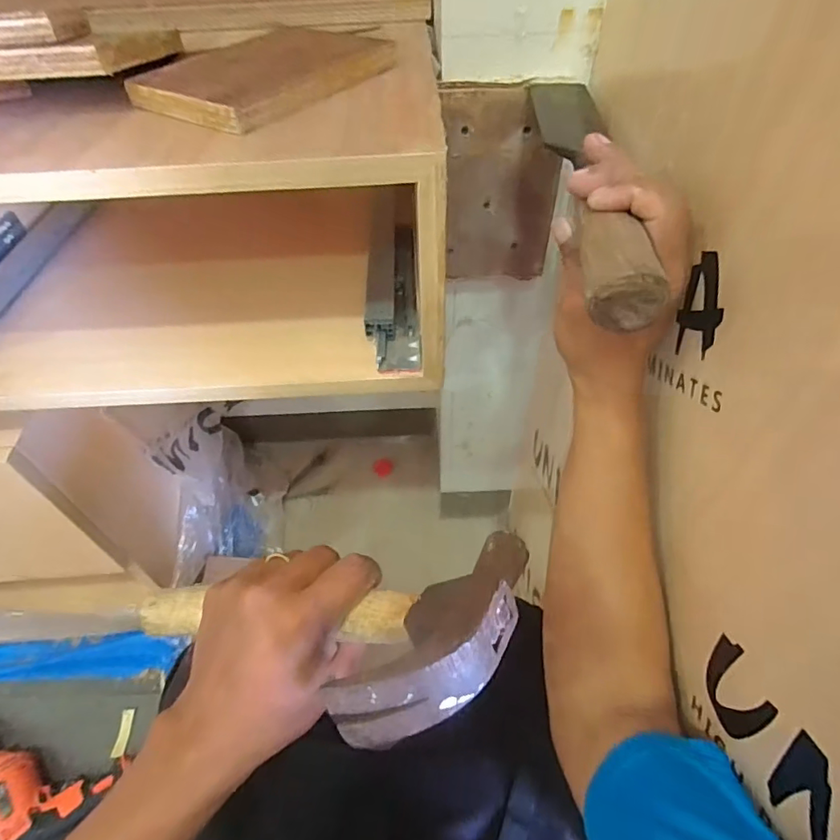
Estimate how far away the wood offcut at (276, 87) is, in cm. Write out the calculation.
Edge pixels: (155, 112), (392, 41)
Physical span ≈ 20.8 cm
Span in pixels = √((392 − 155)² + (112 − 41)²) = 247 px
Focal length ≈ 510 px
Distance = focal length × physical span / span in pixels = 510 × 20.8 / 247 = 42.9 cm
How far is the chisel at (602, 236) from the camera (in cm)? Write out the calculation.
Edge pixels: (569, 83), (637, 330)
Physical span ≈ 18.1 cm
Span in pixels = √((637 − 569)² + (330 − 83)²) = 256 px
Distance = focal length × physical span / span in pixels = 510 × 18.1 / 256 = 36.1 cm
